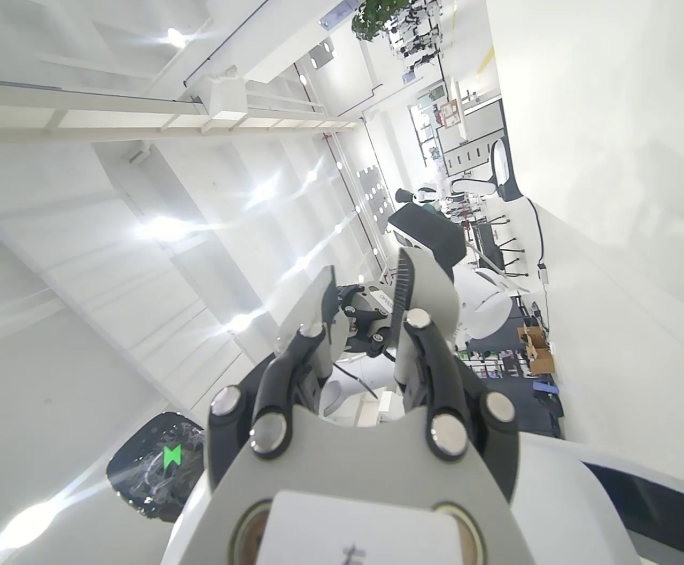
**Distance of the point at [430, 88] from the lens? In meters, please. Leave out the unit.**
6.01

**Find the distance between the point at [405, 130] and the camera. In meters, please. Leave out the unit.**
6.75

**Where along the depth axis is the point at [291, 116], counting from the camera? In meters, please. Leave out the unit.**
6.04

